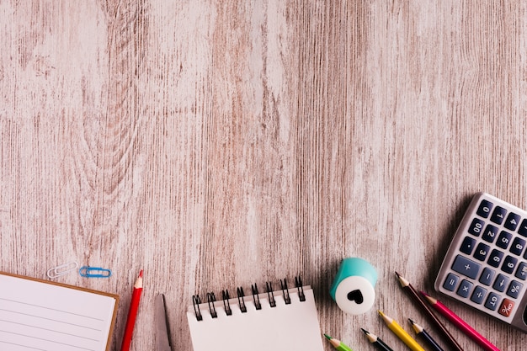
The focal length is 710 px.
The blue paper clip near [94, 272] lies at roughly 60.8 centimetres from the camera.
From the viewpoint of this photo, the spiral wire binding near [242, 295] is 61.2 centimetres away.
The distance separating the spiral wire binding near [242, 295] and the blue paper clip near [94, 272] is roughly 12.9 centimetres.
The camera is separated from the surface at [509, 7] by 63.6 centimetres.
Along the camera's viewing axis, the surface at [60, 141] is 60.9 centimetres out.
